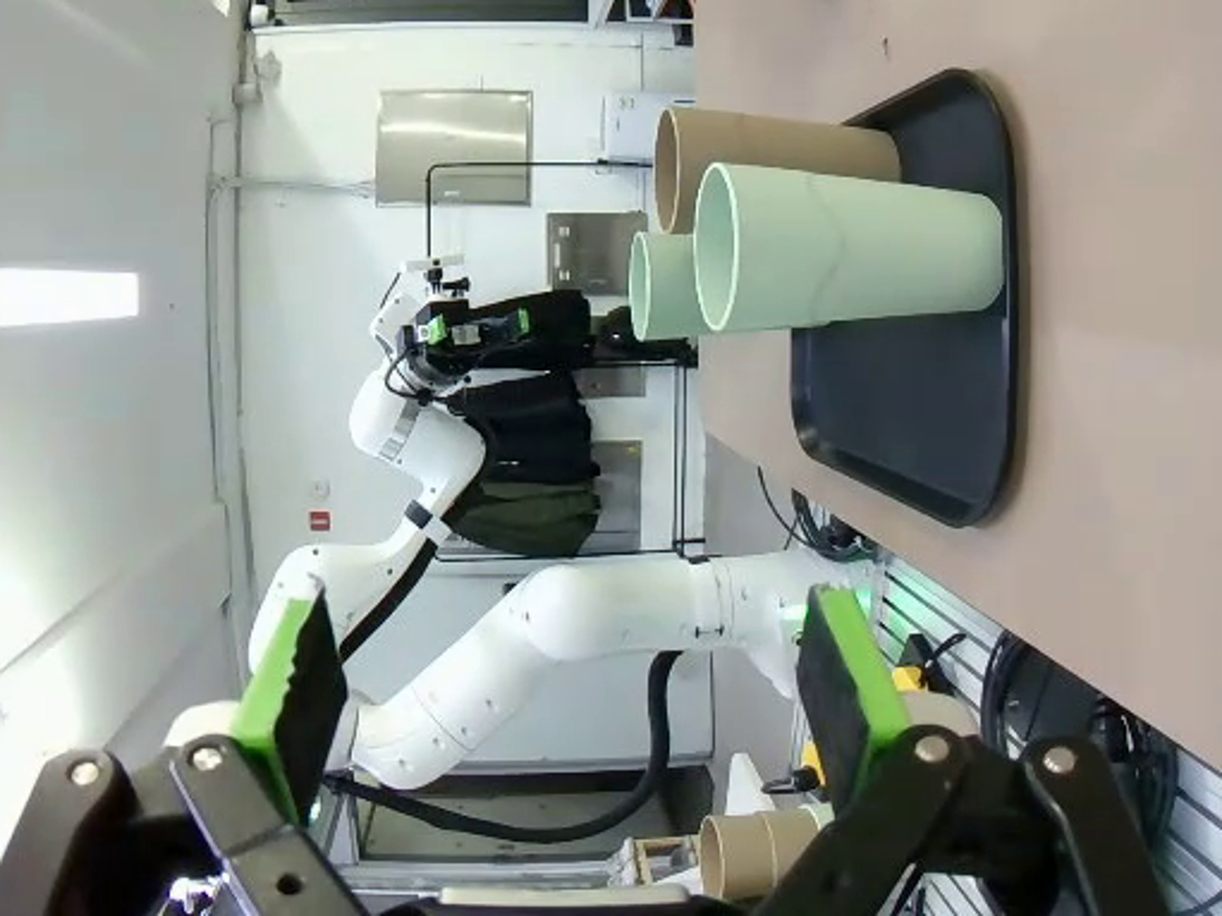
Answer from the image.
Prompt: With pixel x increasing to the right, is the mint cup at (795, 247)'s x-coordinate minus the image centre's x positive or negative?
Response: positive

Prompt: If the image were mistakenly rotated 180 degrees, which side of centre would the mint cup at (795, 247) land on, right or left?
Response: left

